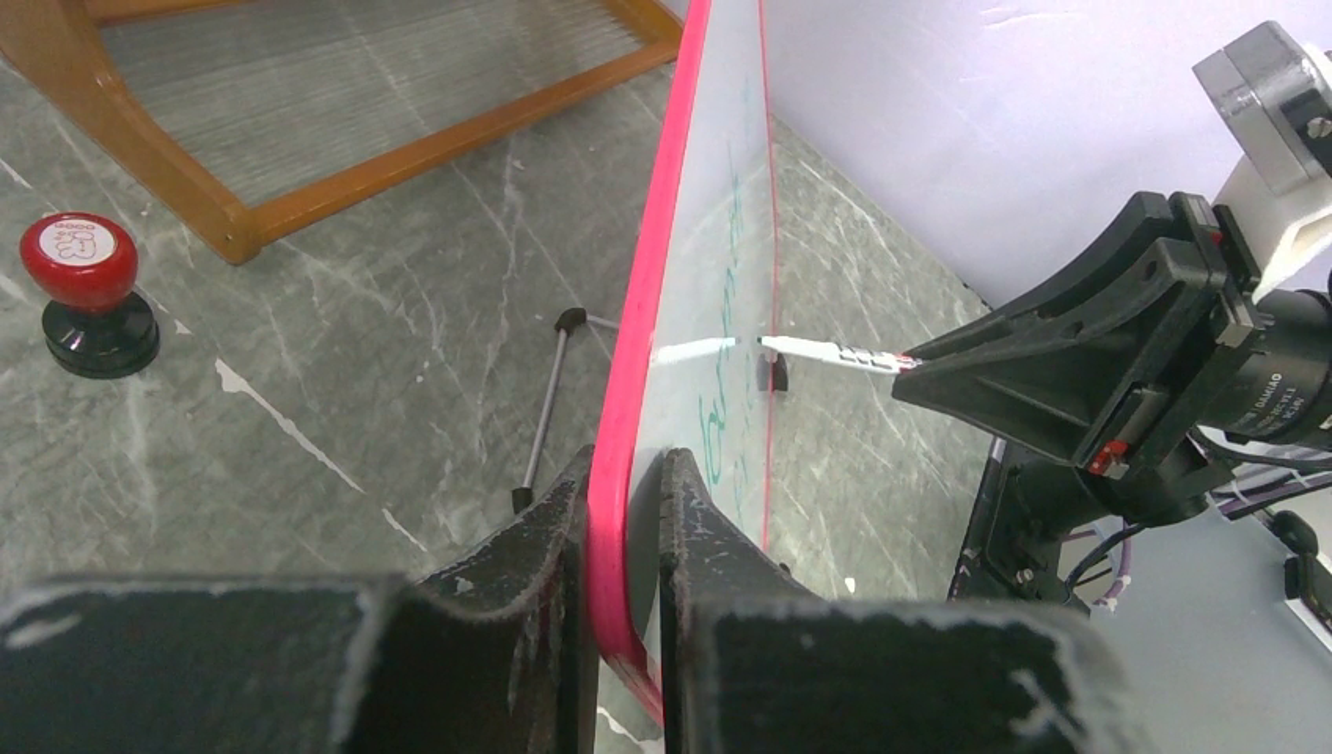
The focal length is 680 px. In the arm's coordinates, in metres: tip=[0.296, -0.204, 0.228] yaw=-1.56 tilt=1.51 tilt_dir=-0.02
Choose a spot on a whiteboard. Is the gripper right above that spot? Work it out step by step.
Whiteboard: pixel (687, 396)
Going straight down, the gripper lands at: (636, 461)
Error right in the image: about 0.009 m
Error up in the image: about 0.015 m
Image right, in the arm's axes = (cos(yaw), sin(yaw)) = (cos(-1.56), sin(-1.56)) = (0.011, -1.000)
Image up, in the arm's axes = (-sin(yaw), cos(yaw)) = (1.000, 0.011)
Move = error right * image right + error up * image up = 0.009 * (0.011, -1.000) + 0.015 * (1.000, 0.011) = (0.015, -0.009) m
Goal = tip + move = (0.296, -0.204) + (0.015, -0.009) = (0.311, -0.213) m
Length of the move = sqrt(0.015^2 + (-0.009)^2) = 0.017 m
Lined up (within 0.02 m)? 0.017 < 0.02, so yes
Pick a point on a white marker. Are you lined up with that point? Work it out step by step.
White marker: pixel (880, 362)
Going straight down, the gripper lands at: (636, 461)
Error right in the image: about 0.145 m
Error up in the image: about 0.114 m
Image right, in the arm's axes = (cos(yaw), sin(yaw)) = (cos(-1.56), sin(-1.56)) = (0.011, -1.000)
Image up, in the arm's axes = (-sin(yaw), cos(yaw)) = (1.000, 0.011)
Move = error right * image right + error up * image up = 0.145 * (0.011, -1.000) + 0.114 * (1.000, 0.011) = (0.116, -0.144) m
Goal = tip + move = (0.296, -0.204) + (0.116, -0.144) = (0.412, -0.348) m
Length of the move = sqrt(0.116^2 + (-0.144)^2) = 0.185 m
Lined up (within 0.02 m)? 0.185 >= 0.02, so no
